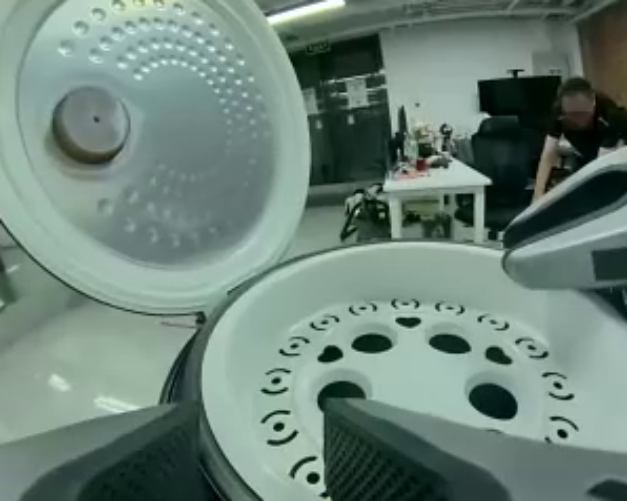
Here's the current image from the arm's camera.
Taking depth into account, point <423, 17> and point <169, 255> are 4.97m apart.
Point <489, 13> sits 3.52m from the camera.
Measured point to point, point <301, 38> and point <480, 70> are 2.54m apart.
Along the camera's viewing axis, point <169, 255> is 0.19m out.
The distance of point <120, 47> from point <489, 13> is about 5.23m.
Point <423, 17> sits 3.69m from the camera.
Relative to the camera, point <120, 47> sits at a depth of 0.15m.
